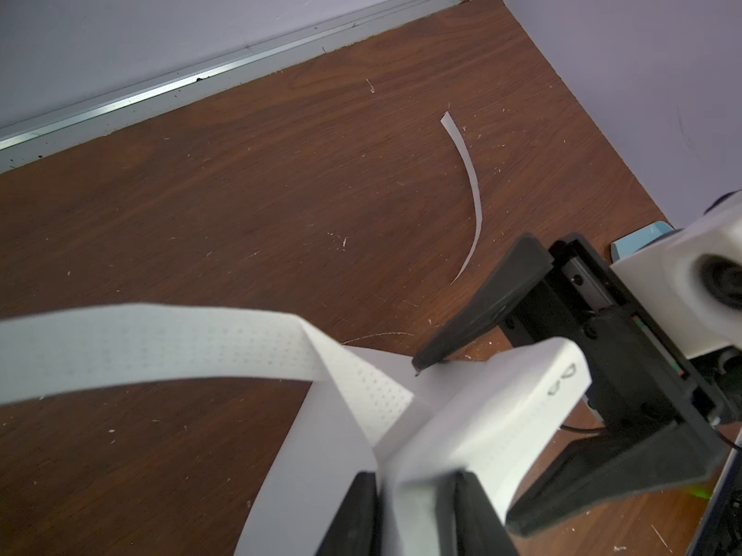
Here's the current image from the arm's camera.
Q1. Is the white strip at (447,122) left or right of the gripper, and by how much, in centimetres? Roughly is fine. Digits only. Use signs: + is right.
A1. 4

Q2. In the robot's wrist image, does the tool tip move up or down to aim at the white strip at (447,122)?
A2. up

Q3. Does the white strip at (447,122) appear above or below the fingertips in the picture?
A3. above

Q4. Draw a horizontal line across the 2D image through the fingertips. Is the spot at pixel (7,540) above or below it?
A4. below

